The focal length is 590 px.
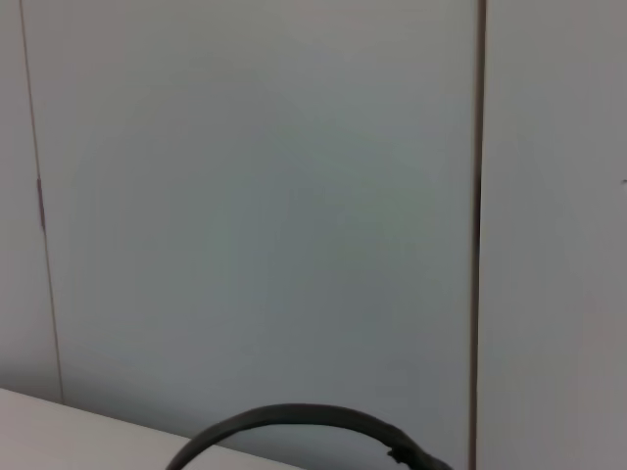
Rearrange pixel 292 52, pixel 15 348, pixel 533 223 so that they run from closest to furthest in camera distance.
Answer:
pixel 533 223, pixel 292 52, pixel 15 348

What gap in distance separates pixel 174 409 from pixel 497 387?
278mm

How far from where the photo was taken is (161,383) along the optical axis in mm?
517

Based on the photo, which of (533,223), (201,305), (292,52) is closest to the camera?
(533,223)

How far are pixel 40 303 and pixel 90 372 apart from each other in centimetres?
8.1

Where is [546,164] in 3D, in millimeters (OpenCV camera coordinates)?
(130, -42, 344)

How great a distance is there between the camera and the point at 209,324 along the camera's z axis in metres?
0.481

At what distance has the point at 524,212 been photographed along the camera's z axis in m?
0.356

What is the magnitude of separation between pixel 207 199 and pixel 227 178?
0.085 ft

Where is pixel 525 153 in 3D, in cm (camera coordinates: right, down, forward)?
(12.0, -4.9, 34.9)

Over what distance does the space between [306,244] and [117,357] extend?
0.743ft

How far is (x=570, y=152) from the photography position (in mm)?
337

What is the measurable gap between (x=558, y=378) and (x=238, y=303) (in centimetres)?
23.4

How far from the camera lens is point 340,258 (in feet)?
1.368

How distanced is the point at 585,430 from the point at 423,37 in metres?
0.259

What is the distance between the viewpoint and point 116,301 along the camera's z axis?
52.2 cm

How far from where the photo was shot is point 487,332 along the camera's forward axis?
380 millimetres

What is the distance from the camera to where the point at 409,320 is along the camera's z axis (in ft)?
1.320

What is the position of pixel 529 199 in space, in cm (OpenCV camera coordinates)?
(12.4, -2.2, 35.3)

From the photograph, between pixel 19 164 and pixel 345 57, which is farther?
pixel 19 164

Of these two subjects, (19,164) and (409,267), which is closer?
(409,267)

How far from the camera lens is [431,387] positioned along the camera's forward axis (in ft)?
1.331

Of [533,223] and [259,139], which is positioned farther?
[259,139]
